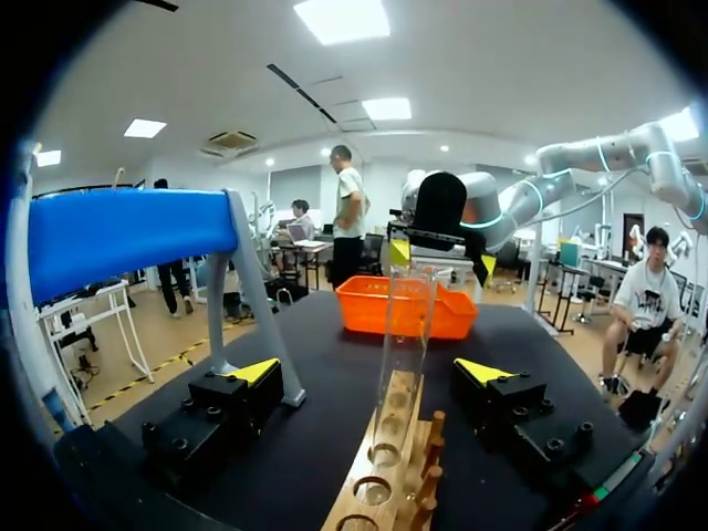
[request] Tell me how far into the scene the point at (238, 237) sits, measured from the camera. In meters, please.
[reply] 0.228 meters
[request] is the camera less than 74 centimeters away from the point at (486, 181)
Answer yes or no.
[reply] yes
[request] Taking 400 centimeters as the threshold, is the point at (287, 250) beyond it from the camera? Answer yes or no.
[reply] no
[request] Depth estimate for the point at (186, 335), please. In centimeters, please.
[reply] 178.7 centimeters
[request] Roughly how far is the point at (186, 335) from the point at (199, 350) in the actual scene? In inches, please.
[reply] 15.7 inches
